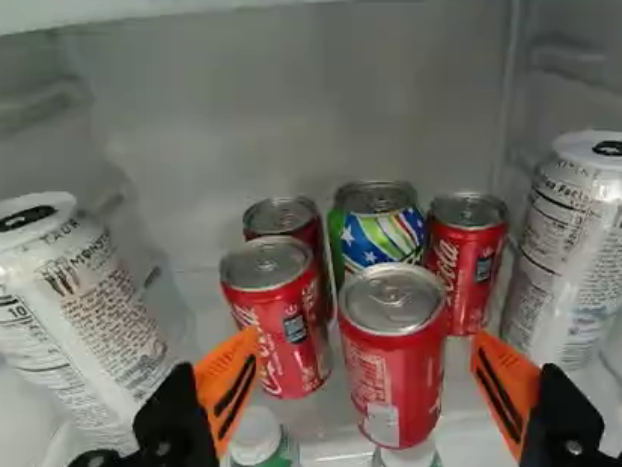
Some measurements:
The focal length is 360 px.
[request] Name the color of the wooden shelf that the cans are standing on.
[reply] The shelf isn't wooden; it looks clear or whitish.
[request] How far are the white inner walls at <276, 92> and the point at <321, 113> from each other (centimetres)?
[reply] About 4.6cm.
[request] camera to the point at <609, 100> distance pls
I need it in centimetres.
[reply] The point at <609, 100> sits about 21.0cm away.
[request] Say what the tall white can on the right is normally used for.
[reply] Holding a drink
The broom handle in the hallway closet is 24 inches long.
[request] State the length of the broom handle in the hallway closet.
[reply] 24 inches
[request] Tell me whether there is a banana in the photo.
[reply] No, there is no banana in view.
